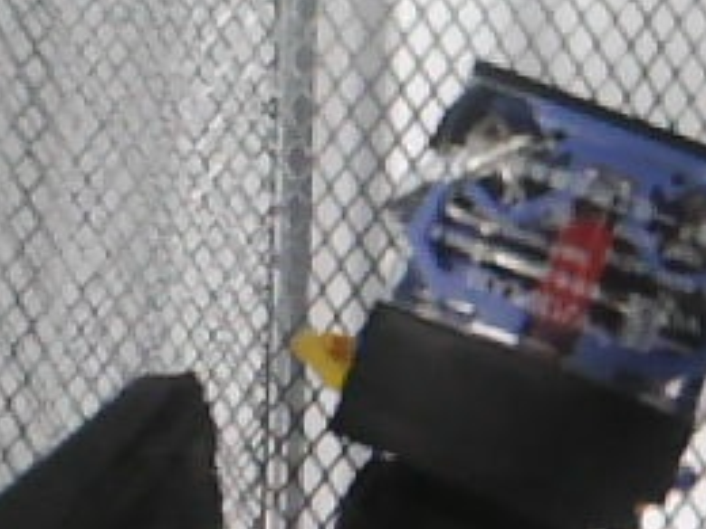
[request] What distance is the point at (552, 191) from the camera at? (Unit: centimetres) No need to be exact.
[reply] around 12 centimetres
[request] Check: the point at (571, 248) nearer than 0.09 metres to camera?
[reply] no
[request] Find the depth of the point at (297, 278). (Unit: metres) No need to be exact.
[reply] around 0.23 metres
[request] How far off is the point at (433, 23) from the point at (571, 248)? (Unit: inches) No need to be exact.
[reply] around 5 inches
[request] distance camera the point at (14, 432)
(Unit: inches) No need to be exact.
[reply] around 10 inches
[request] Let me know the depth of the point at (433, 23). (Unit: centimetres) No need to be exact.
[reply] around 25 centimetres
